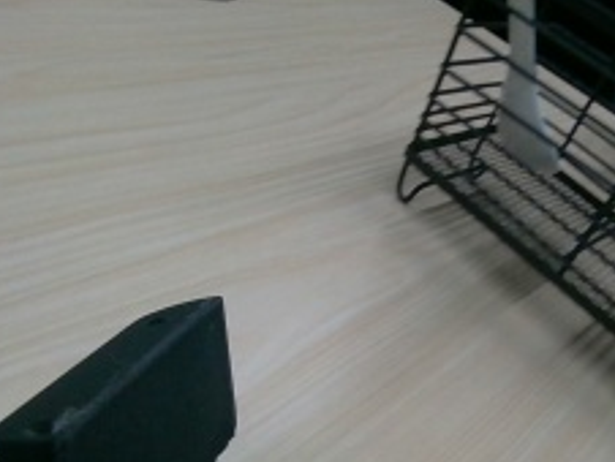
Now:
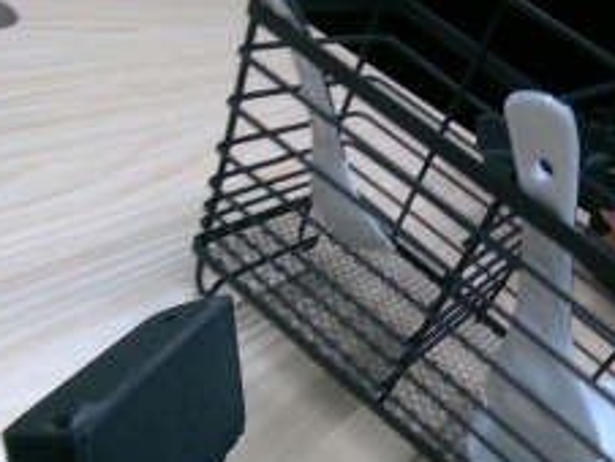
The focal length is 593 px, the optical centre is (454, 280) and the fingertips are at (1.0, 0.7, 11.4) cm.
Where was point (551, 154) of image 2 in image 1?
out of view
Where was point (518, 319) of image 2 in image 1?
out of view
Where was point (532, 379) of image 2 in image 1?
out of view
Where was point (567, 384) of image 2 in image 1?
out of view
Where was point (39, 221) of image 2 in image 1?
[280, 136]
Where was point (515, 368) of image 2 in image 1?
out of view
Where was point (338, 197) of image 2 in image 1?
[516, 123]
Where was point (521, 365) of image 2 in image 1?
out of view
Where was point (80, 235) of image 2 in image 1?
[309, 148]
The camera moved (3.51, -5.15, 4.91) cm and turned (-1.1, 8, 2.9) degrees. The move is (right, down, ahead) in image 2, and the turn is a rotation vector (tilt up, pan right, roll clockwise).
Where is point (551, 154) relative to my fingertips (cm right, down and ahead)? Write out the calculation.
In image 1: out of view, so can't triangulate
Estimated depth ≈ 14.0 cm
Right of the camera = (x − centre x) × depth ÷ focal length = (551 − 454) × 14.0 ÷ 593 = 2.3 cm
Down from the camera = (y − centre y) × depth ÷ focal length = (154 − 280) × 14.0 ÷ 593 = -3.0 cm
Offset = (right, down, depth) − fingertips = (2.3, -3.0, 14.0) − (1.0, 0.7, 11.4) = (1.3, -3.7, 2.6) cm
Between the fingers? no
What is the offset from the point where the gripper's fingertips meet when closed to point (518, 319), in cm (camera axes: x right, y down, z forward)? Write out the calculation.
In image 1: out of view, so can't triangulate
Estimated depth ≈ 16.9 cm
Right of the camera = (x − centre x) × depth ÷ focal length = (518 − 454) × 16.9 ÷ 593 = 1.8 cm
Down from the camera = (y − centre y) × depth ÷ focal length = (319 − 280) × 16.9 ÷ 593 = 1.1 cm
Offset = (right, down, depth) − fingertips = (1.8, 1.1, 16.9) − (1.0, 0.7, 11.4) = (0.8, 0.4, 5.5) cm
Between the fingers? no
